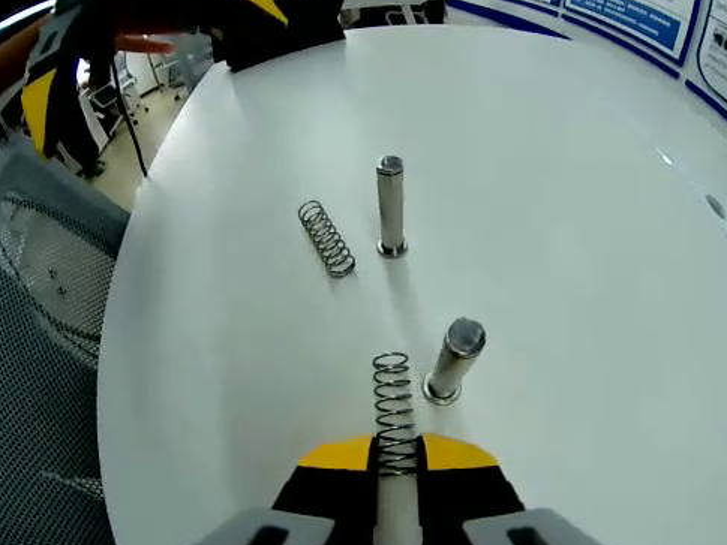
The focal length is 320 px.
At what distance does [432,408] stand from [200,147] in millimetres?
322

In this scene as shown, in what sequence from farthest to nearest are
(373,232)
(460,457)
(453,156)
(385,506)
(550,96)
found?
1. (550,96)
2. (453,156)
3. (373,232)
4. (385,506)
5. (460,457)

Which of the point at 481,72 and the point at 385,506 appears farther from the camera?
the point at 481,72

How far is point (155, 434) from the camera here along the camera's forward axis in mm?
124

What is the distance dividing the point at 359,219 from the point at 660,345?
20.3cm

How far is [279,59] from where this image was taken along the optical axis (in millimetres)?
462

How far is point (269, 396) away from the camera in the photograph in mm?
134

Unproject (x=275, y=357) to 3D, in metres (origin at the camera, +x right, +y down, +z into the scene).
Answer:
(-0.044, 0.040, 0.146)

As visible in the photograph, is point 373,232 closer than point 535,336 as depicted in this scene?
No

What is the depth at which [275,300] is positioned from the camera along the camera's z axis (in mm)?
165

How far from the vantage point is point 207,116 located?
1.110 ft

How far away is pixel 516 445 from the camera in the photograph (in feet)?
0.357

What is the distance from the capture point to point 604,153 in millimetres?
228

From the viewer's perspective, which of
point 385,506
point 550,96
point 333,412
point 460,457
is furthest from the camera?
point 550,96

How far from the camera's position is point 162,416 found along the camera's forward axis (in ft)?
0.427

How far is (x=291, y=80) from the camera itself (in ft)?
1.212

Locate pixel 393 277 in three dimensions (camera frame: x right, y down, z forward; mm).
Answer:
(16, 3, 165)

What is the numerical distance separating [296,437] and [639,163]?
37.8 centimetres

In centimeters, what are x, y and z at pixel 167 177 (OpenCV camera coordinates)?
(-19.8, -9.6, 26.2)

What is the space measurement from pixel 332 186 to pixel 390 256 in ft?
0.248

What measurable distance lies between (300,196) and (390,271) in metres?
0.089

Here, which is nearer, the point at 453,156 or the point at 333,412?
the point at 333,412

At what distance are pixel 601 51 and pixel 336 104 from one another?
3.155ft
